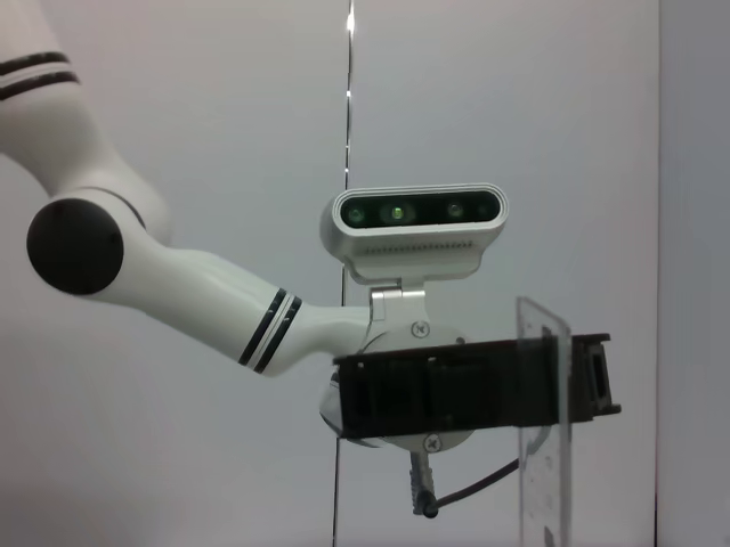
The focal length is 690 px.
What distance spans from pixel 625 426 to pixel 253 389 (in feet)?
1.534

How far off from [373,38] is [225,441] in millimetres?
518

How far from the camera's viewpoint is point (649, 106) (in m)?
0.911

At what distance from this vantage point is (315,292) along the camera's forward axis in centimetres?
82.5

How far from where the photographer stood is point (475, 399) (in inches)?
14.25

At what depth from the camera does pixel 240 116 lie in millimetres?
822

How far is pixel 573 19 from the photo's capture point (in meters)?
0.900

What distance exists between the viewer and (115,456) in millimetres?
792

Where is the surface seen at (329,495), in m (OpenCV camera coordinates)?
(-0.052, 0.261, 0.823)

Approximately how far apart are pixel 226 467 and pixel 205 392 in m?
0.091

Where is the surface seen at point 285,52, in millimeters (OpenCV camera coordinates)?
(-104, -267, 834)

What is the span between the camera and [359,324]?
1.462ft

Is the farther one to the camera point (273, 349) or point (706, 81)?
point (706, 81)

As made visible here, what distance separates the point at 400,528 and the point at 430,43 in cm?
59.4

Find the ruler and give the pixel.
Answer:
(543, 478)

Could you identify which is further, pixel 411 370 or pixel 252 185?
pixel 252 185

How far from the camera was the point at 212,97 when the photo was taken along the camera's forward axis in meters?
0.819

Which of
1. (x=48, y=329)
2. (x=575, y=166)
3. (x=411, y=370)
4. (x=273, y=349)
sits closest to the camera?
(x=411, y=370)
